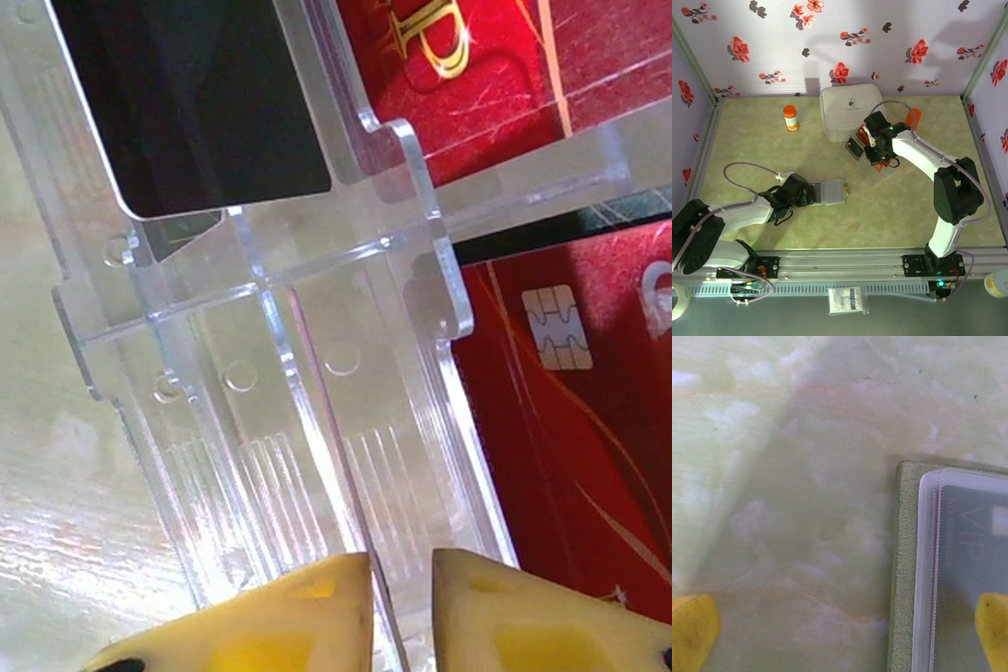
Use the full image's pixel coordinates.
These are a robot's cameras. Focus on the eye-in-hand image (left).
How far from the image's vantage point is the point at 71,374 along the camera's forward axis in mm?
180

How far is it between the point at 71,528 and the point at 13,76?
0.118m

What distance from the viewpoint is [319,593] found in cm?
7.9

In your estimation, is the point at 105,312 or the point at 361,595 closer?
the point at 361,595

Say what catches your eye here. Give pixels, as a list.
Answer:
- clear tray (266,424)

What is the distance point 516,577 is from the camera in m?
0.080

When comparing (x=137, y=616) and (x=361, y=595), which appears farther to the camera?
(x=137, y=616)

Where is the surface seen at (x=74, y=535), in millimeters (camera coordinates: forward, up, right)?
(186, -54, -70)

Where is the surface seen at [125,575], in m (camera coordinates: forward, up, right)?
(0.187, -0.065, -0.057)

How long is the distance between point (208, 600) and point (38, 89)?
5.51 inches

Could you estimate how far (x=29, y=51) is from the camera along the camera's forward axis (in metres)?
0.168

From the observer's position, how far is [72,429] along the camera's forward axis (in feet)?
0.598

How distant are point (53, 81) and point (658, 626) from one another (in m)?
0.172

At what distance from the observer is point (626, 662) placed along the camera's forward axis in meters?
0.061

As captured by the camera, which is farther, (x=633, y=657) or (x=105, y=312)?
(x=105, y=312)

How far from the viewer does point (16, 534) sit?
187 millimetres

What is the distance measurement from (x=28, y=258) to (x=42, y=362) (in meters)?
0.027

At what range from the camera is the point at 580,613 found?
70mm
